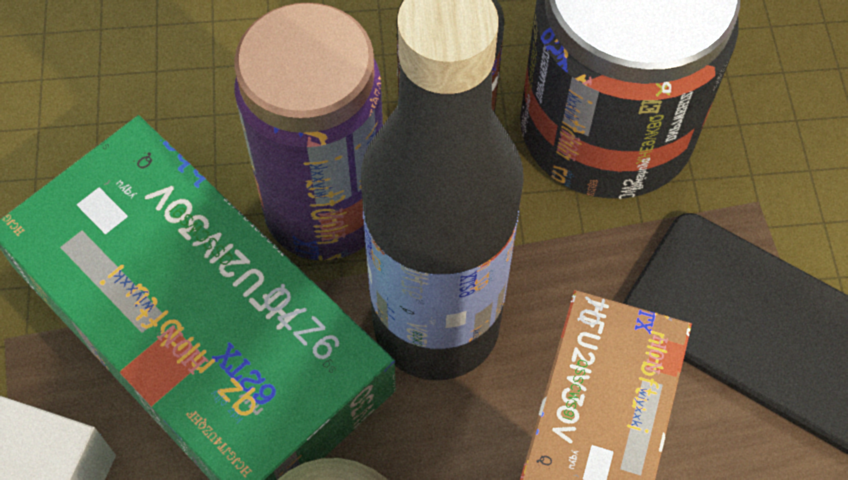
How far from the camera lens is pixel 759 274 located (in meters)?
0.569

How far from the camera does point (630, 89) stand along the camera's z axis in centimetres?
51.1

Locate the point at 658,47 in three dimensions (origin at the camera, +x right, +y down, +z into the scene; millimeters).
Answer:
(97, -80, 500)

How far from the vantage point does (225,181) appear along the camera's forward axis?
1.969ft

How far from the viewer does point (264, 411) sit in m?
0.503

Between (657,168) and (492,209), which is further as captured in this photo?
(657,168)

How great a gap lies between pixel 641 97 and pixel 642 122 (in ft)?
0.062

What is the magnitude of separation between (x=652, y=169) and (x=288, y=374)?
0.648ft

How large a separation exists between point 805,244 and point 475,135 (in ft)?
0.842

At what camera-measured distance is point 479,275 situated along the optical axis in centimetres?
46.0

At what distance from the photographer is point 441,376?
21.60 inches

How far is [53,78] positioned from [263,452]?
25.1 centimetres

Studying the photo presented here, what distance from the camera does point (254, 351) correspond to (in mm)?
515

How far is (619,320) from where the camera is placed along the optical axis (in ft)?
1.179

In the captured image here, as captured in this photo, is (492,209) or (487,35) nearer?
(487,35)

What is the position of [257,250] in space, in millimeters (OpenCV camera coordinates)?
(-74, 5, 537)

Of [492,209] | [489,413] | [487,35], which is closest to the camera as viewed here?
[487,35]
